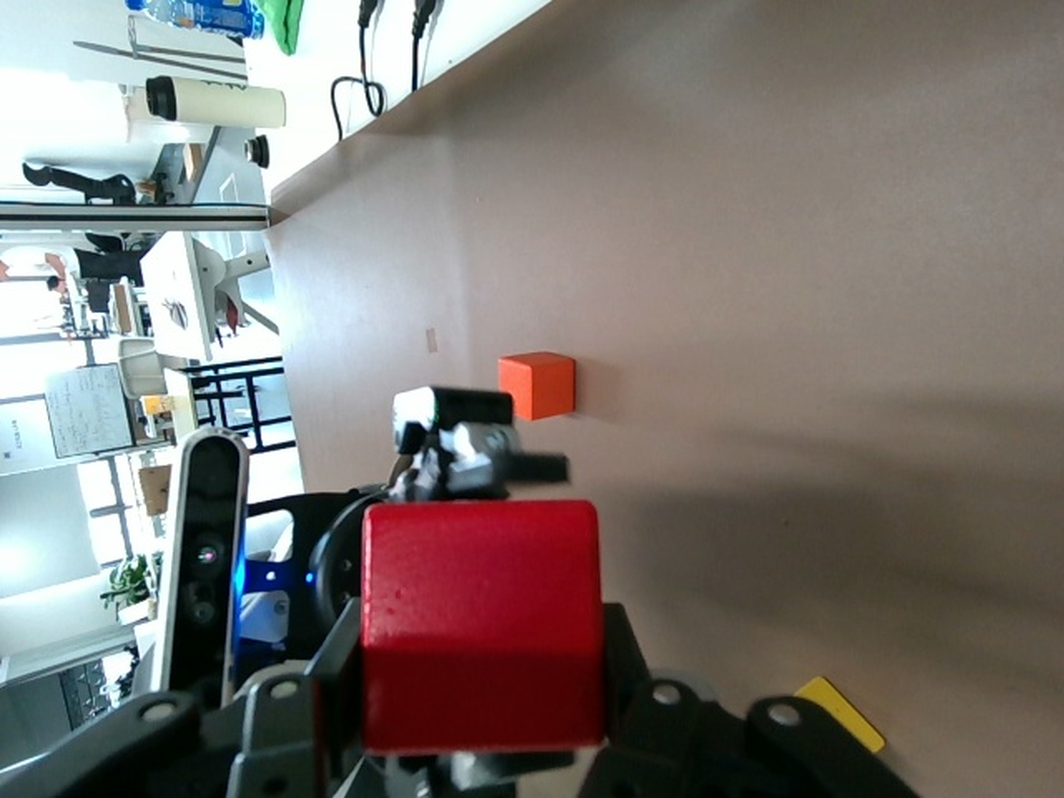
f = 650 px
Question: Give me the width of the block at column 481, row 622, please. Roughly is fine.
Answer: It's about 2 inches across.

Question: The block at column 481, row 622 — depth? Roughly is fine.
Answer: I'd estimate 5 inches.

